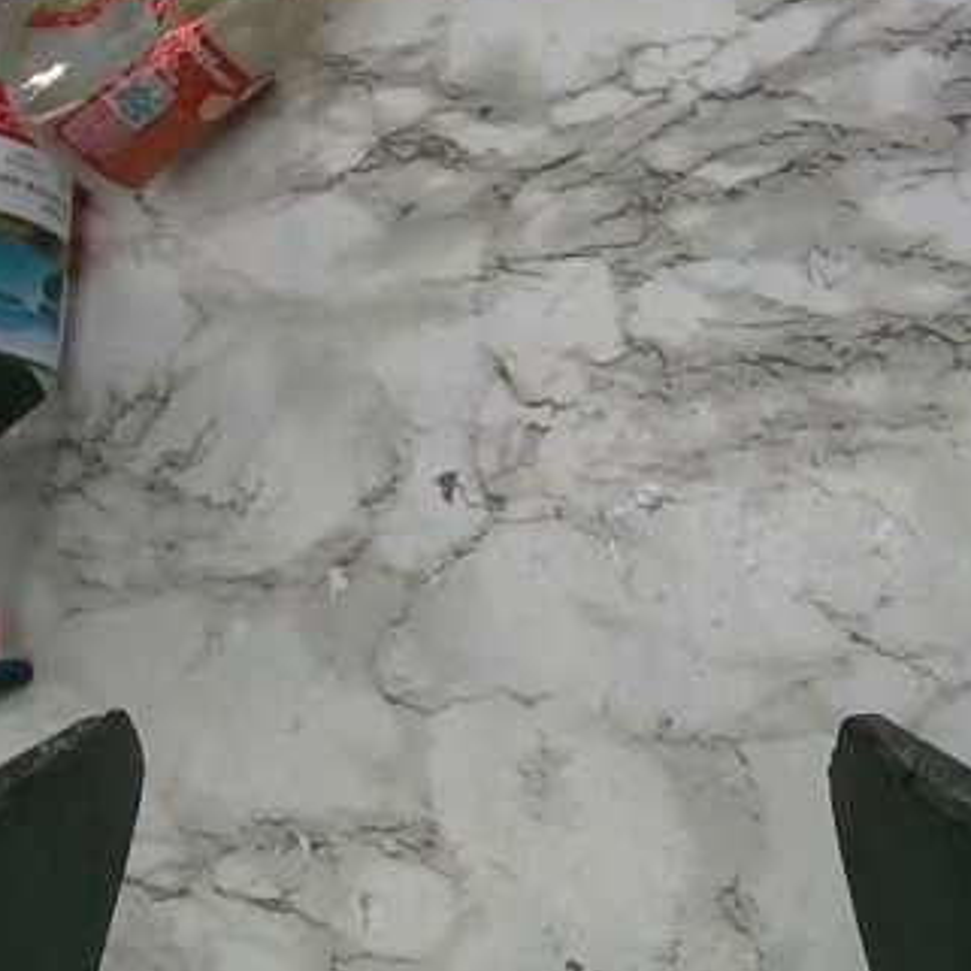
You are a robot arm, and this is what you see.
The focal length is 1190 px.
In this image, is the red label located at x=186, y=86 less than 0.4 m from the tips of the fingers?
Yep
